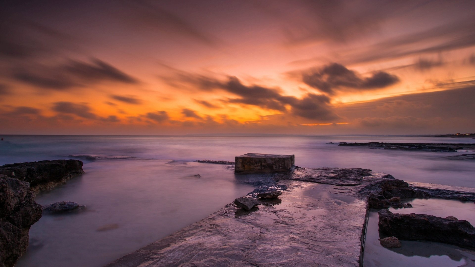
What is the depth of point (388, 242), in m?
2.666
